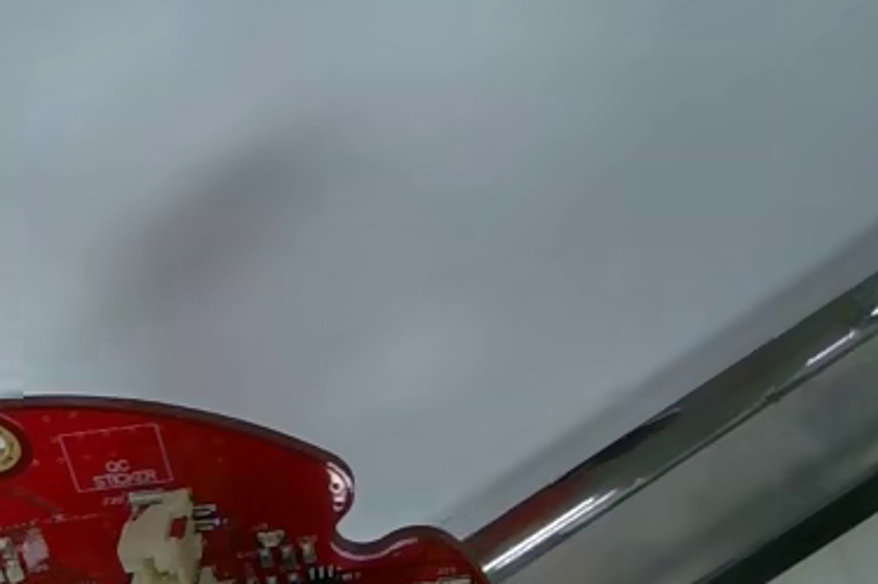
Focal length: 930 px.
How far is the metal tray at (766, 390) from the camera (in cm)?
17.5
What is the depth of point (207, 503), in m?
0.094
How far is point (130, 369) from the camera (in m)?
0.167
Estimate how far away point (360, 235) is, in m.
0.165
